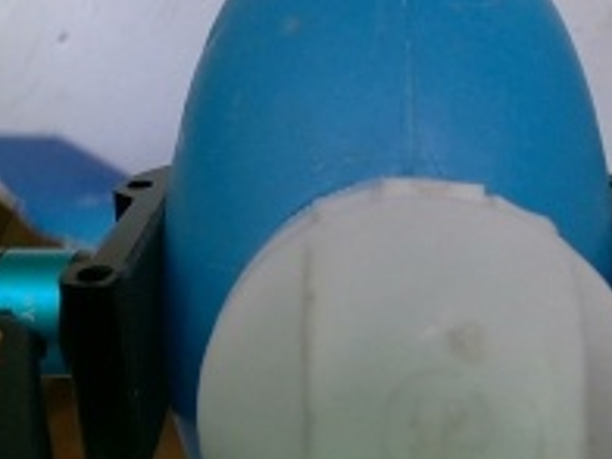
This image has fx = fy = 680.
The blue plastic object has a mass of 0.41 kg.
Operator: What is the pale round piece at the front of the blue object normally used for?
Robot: Closing a container
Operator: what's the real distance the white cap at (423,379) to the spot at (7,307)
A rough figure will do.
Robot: 53 mm
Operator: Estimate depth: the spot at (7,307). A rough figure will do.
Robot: 83 mm
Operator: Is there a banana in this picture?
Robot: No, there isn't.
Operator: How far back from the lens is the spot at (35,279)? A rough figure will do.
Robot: 86 mm
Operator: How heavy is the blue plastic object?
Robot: 0.41 kg
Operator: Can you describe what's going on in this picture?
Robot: A smooth, rounded blue plastic object with a whitish round cap fills most of the view, seen very close up. On the left are black mechanical parts and a shiny teal cylinder. Behind them are a pale surface and some blurry blue and brown shapes.
